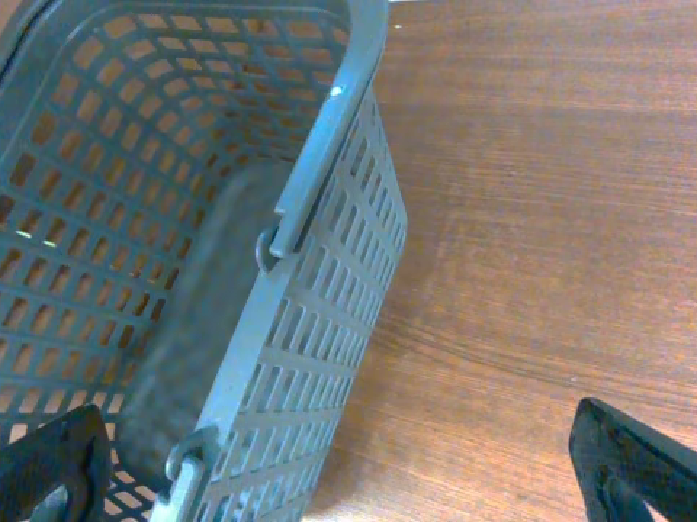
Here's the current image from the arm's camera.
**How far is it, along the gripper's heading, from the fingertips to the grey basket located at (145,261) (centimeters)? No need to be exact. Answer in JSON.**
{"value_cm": 36}

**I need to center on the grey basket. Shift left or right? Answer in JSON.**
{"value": "left"}

